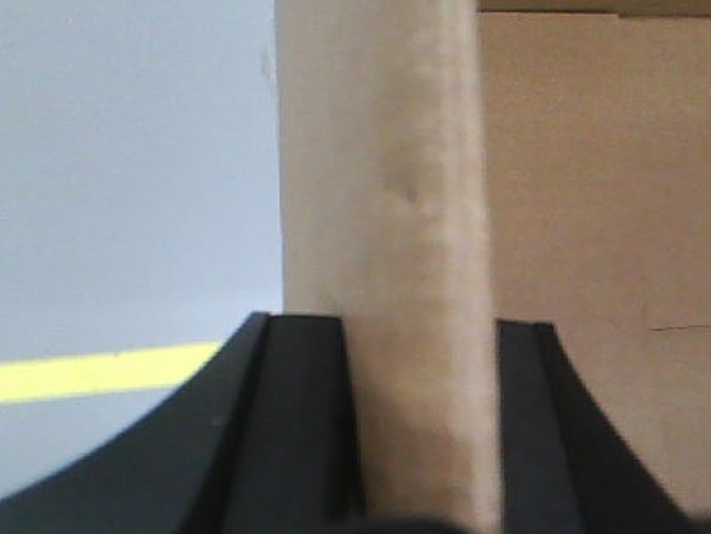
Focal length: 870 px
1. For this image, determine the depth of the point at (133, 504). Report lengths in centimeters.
6.9cm.
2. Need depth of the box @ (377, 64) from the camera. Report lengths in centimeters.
9.6cm.
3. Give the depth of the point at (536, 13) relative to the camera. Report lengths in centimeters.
35.7cm.
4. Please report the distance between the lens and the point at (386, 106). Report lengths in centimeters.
9.2cm.
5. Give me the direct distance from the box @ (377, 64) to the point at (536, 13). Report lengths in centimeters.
28.4cm.
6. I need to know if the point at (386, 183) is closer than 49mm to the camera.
Nope.
